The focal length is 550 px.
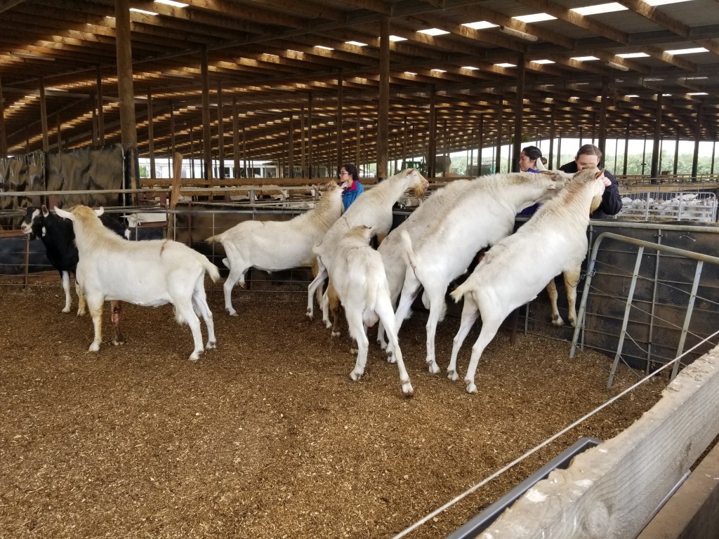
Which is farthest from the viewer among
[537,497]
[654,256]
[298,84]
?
[298,84]

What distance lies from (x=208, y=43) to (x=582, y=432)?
15.6 m

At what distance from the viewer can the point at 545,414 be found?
4375mm

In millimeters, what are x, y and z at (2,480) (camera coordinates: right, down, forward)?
(-2219, 1312, 3406)

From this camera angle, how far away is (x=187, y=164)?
50969 millimetres

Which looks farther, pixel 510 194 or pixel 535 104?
pixel 535 104

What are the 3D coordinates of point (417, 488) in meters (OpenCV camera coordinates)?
(0.35, 1.33, 3.32)

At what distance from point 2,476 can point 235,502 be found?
1.56 m

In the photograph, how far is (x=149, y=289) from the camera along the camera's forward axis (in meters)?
5.59

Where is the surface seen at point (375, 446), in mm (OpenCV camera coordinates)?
(110, 1235, 3816)

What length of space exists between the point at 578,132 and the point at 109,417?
149ft

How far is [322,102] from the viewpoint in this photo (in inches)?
1058

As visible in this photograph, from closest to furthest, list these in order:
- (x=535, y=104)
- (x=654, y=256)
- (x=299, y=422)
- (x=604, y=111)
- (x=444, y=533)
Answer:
(x=444, y=533) < (x=299, y=422) < (x=654, y=256) < (x=604, y=111) < (x=535, y=104)

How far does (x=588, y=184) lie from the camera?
546 cm

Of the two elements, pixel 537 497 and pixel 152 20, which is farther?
pixel 152 20

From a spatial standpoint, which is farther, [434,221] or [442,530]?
[434,221]

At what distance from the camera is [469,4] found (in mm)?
11922

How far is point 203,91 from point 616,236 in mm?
14345

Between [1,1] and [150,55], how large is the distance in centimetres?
573

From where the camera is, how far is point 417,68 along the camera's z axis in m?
19.1

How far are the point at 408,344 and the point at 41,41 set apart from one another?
52.0 ft

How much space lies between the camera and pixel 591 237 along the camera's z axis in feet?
18.2

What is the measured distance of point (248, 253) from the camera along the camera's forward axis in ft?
24.3
